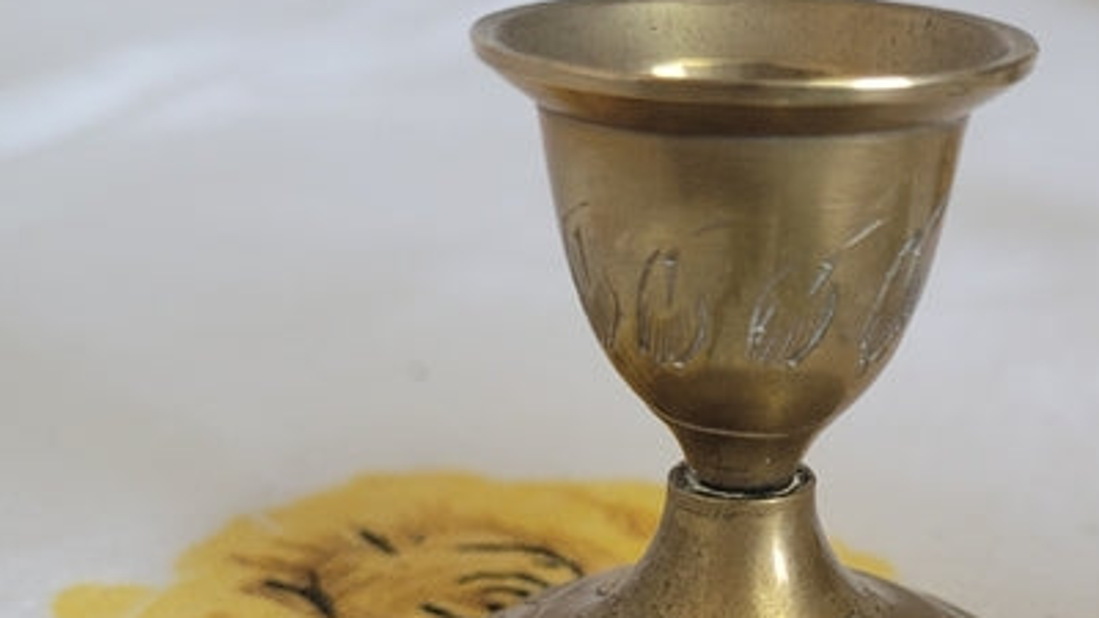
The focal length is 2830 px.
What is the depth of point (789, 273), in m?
0.217
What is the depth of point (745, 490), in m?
0.236
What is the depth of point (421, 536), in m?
0.301
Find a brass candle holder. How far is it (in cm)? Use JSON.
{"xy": [740, 611], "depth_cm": 23.5}
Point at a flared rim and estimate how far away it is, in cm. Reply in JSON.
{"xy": [754, 53], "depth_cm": 23.6}
